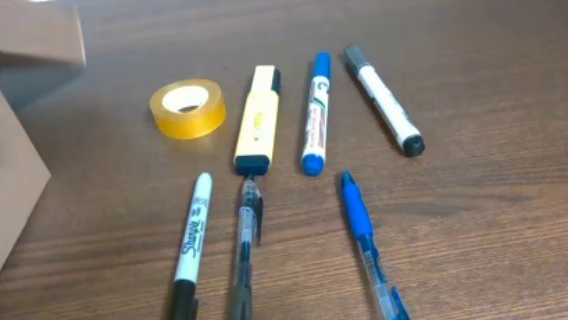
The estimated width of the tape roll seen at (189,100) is five centimetres.
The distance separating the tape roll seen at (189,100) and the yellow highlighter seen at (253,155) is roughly nine centimetres.
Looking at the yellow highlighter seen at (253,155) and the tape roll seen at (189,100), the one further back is the tape roll.
